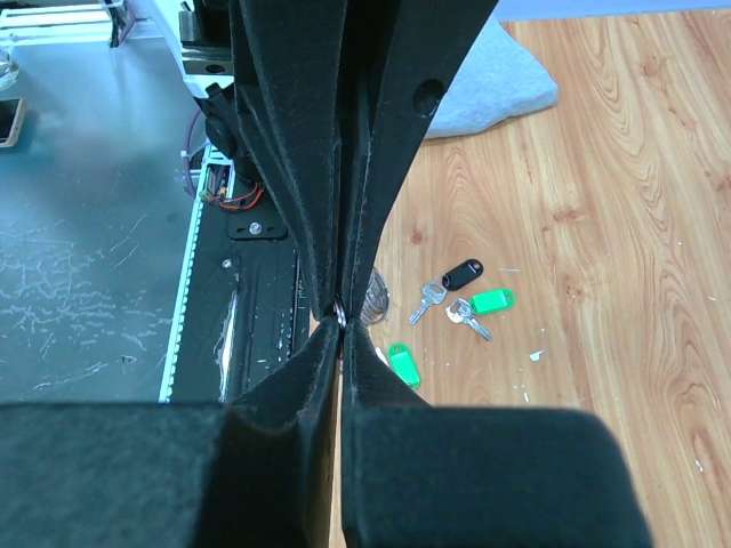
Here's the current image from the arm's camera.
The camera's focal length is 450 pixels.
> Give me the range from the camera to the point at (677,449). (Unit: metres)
about 0.392 m
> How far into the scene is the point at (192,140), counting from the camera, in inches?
about 22.7 in
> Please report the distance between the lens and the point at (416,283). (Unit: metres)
about 0.474 m
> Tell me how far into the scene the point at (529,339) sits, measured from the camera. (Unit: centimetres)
about 44.1 cm
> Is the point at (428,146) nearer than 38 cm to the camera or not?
no
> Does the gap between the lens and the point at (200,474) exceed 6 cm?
no
